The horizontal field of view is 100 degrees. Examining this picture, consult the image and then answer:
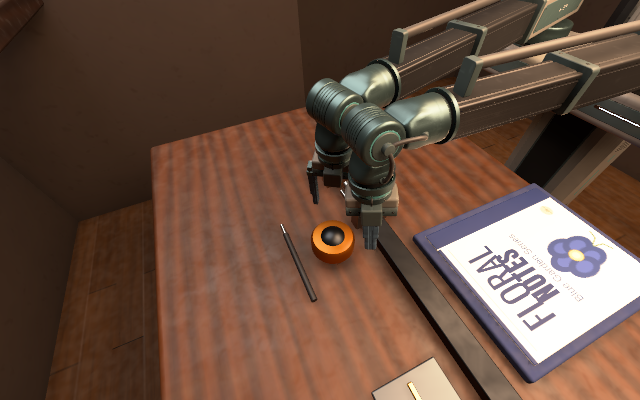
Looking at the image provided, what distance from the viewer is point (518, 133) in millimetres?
2103

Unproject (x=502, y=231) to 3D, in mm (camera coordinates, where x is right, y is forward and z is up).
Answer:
(424, 623, -73)

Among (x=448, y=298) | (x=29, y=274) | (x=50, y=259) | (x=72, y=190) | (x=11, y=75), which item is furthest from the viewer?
(x=72, y=190)

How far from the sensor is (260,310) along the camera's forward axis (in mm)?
550

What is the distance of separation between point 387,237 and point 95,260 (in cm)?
165.9

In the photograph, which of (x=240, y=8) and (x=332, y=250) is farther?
(x=240, y=8)

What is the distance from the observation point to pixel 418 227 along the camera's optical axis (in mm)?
670

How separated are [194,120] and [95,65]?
46.3 cm

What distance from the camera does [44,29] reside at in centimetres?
104.8

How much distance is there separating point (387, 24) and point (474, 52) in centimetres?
192.0

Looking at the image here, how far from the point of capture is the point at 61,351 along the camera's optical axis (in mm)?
1188

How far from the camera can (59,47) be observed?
3.607ft

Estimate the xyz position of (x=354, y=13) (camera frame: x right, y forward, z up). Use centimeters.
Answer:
(24.7, 192.4, 133.7)

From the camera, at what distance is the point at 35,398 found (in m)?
1.040

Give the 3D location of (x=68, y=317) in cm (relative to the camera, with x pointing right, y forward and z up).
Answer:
(-120.3, 128.4, -56.2)

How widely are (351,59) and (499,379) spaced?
2.235 meters

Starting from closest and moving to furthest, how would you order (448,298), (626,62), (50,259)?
(626,62) < (448,298) < (50,259)

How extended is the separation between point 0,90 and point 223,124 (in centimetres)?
89.9

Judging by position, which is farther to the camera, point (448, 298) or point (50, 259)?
point (50, 259)

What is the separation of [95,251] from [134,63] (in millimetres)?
1050

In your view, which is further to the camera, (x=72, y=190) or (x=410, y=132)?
(x=72, y=190)

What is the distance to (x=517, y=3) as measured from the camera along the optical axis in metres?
0.582

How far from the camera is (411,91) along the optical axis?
0.459 meters
